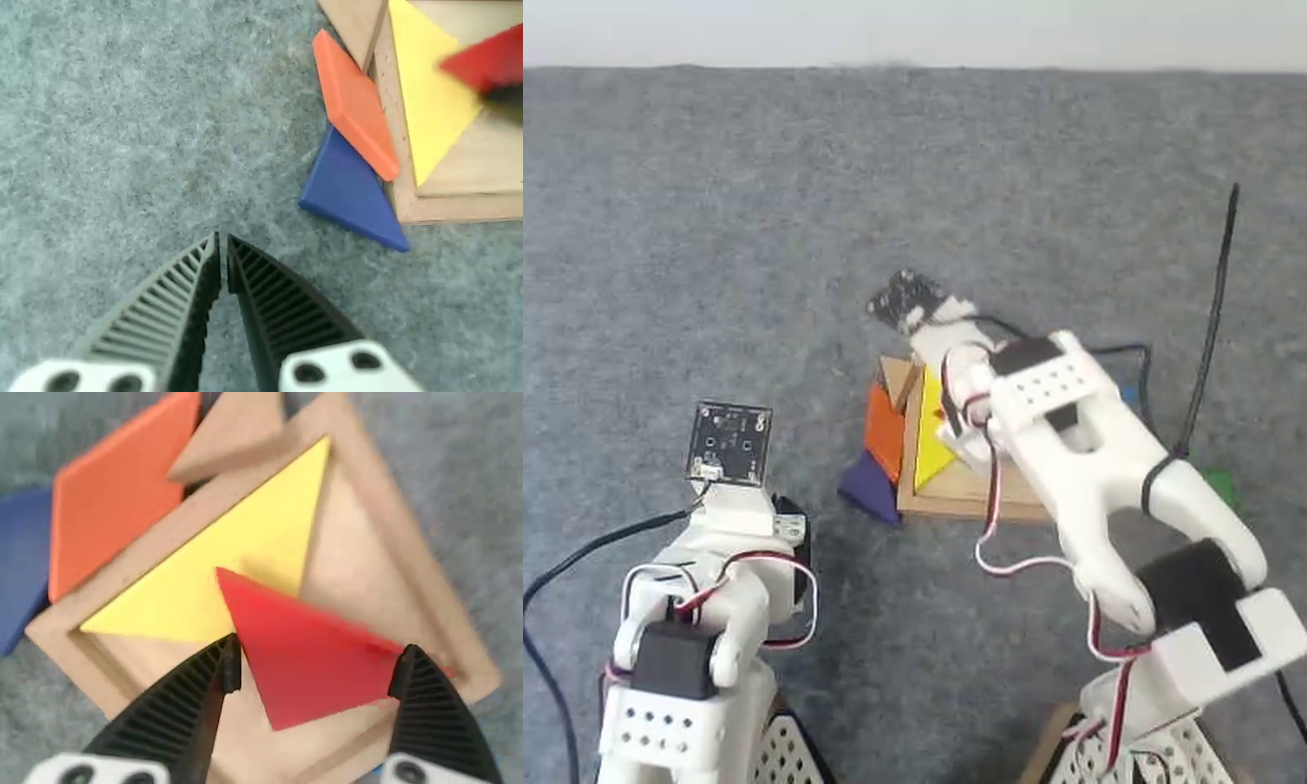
Measure the straight-line distance from the large yellow triangle at [246, 563] to the orange parallelogram at [115, 499].

4.7 cm

Distance, the bare-wood triangle at [233, 428] to the red triangle at [315, 653]?

7.9 cm

Depth reading at the red triangle at [315, 653]?

13.0 cm

10 cm — is the square wooden tray at [413, 556] closer than that to the camera? Yes or no?

no

distance the square wooden tray at [413, 556] and the blue triangle at [21, 556]

13.2 cm

Tell me the distance between the camera and the point at [253, 435].

11.2 cm

